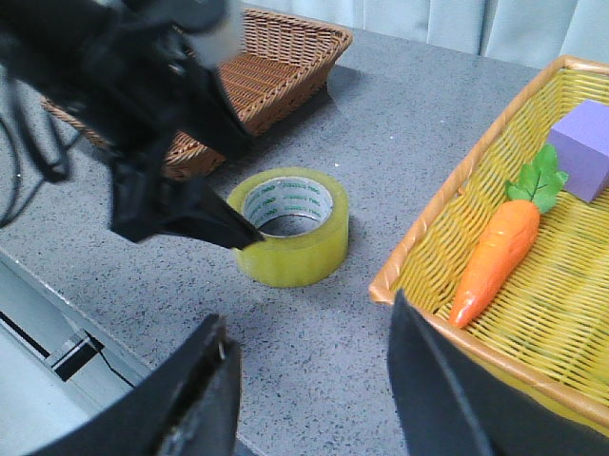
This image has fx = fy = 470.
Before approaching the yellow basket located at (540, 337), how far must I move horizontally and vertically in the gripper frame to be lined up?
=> Shift 172 mm right and 136 mm down.
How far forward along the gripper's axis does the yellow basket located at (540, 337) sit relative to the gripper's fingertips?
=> 200 mm in the pointing direction.
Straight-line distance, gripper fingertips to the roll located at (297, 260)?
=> About 268 mm straight-line.
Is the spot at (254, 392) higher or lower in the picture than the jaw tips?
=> The spot at (254, 392) is lower in the picture.
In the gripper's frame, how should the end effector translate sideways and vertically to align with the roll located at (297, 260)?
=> The sideways and vertical offset from the gripper's axis to the roll located at (297, 260) is 8 mm left and 98 mm down.
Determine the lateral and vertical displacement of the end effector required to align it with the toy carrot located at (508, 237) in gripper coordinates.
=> The gripper should go 162 mm right and 78 mm down.
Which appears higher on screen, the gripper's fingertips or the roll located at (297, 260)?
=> The roll located at (297, 260) is higher in the image.
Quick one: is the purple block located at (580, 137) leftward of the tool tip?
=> No
